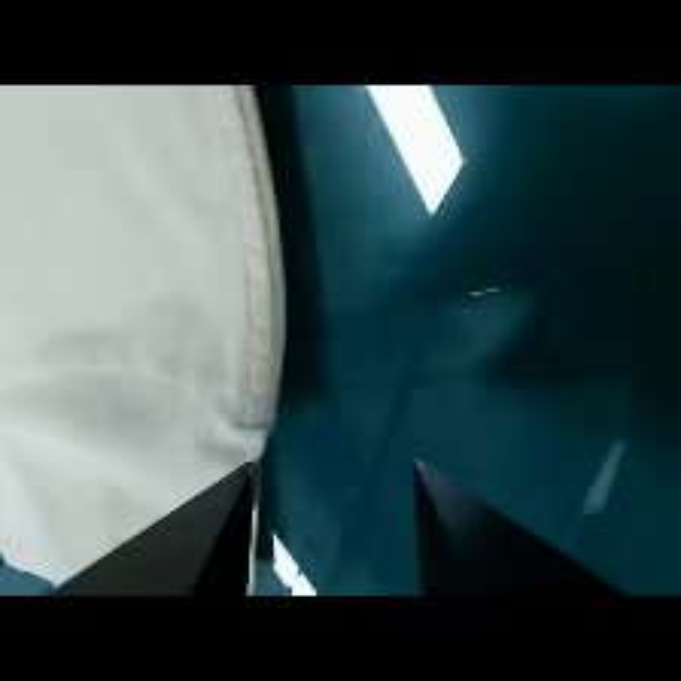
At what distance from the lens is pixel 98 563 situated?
115 millimetres

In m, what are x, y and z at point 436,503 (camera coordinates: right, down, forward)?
(0.028, 0.025, 0.138)

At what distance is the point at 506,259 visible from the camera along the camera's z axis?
15.7 centimetres

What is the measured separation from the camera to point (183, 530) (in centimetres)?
12.8

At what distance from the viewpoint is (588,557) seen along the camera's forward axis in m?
0.186

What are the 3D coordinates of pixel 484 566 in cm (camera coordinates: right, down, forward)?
(3.0, 3.0, 11.2)

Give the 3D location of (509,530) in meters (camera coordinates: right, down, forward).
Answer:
(0.038, 0.027, 0.124)

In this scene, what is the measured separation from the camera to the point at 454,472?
0.627 feet

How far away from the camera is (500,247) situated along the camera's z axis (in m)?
0.157

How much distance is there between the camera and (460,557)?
12.1 cm

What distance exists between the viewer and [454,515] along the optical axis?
0.132 meters

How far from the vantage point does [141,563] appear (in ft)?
0.375
